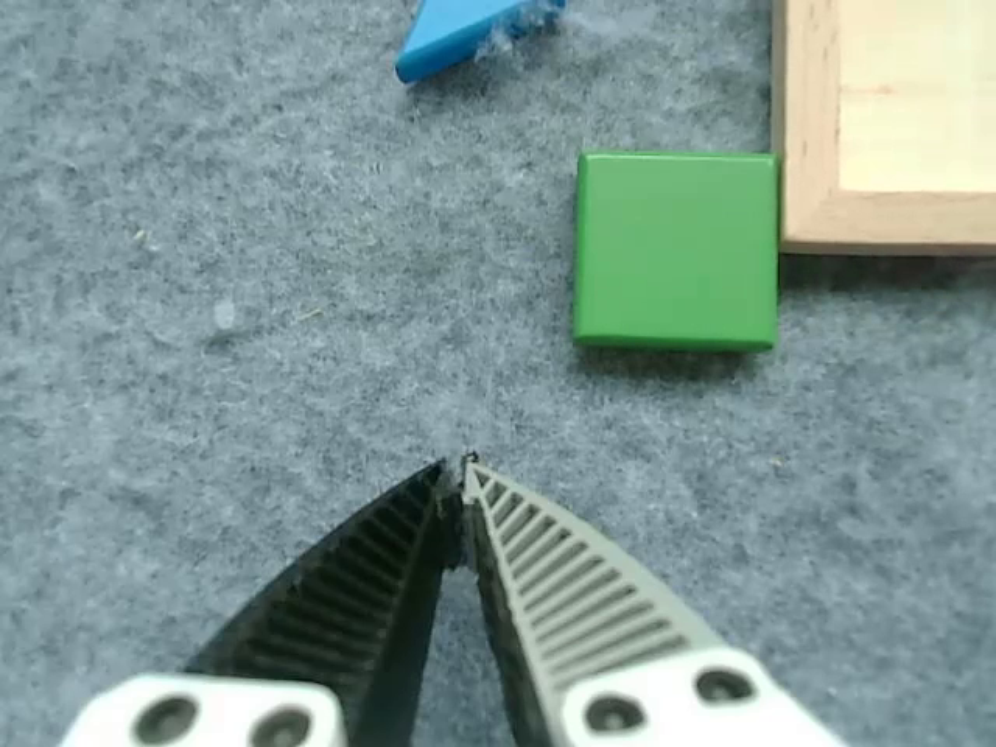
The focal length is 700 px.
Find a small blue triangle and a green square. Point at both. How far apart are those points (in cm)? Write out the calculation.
Small blue triangle: at (452, 30), depth ≈ 13.0 cm
Green square: at (676, 273), depth ≈ 12.4 cm
Offset in the image plane ≈ 6.1 cm
Depth offset = 13.0 − 12.4 = 0.6 cm
Total distance = √(offset in the image plane² + depth offset²) = √(6.1² + 0.6²) = 6.1 cm
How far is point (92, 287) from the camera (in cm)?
14.2
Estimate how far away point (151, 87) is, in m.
0.144
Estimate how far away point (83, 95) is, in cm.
14.5
